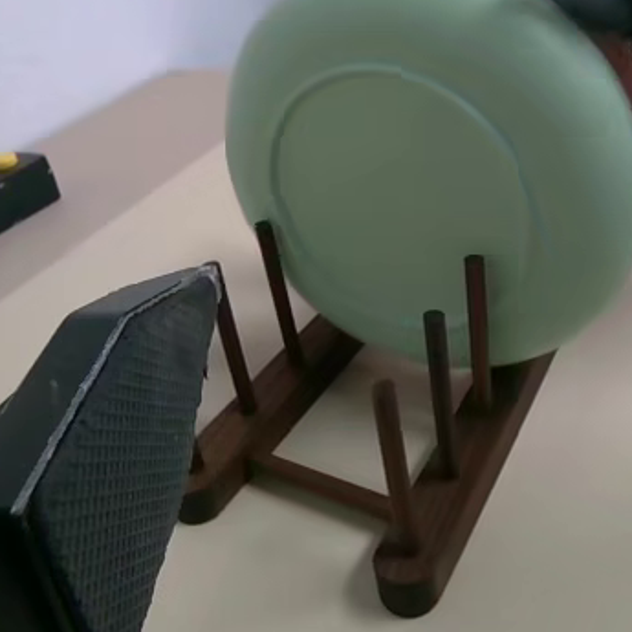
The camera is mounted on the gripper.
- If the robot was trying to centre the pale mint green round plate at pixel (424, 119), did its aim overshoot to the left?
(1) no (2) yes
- (2) yes
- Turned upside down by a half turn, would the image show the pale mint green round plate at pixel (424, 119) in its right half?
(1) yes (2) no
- (2) no
